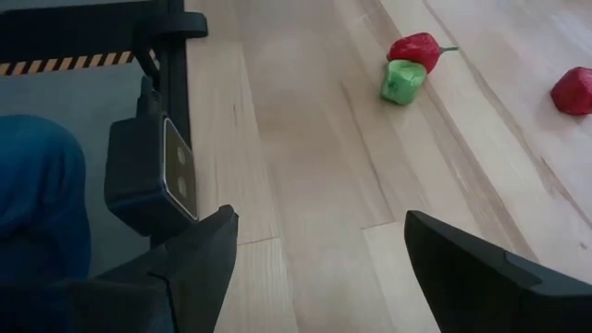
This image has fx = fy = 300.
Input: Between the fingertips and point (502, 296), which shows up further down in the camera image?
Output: In the camera image, point (502, 296) appears further down.
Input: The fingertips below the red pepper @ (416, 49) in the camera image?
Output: Yes.
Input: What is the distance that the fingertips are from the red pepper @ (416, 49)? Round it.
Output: My estimate: 7 inches.
